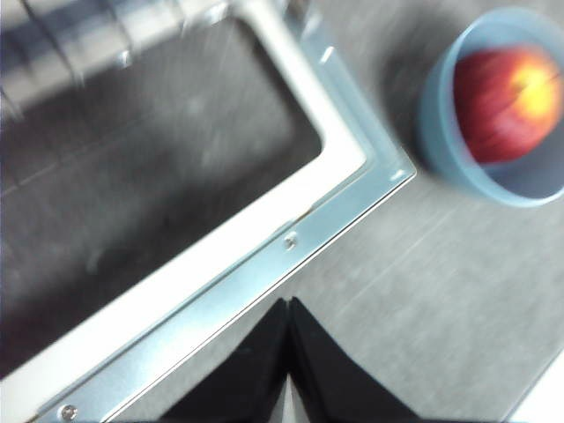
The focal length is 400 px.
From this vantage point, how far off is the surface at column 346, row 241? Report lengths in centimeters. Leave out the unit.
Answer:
26.8
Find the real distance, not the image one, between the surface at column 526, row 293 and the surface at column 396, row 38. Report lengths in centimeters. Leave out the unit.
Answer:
22.1
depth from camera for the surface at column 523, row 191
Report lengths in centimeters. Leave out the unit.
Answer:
26.2
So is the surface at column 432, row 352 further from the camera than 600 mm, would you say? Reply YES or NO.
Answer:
NO
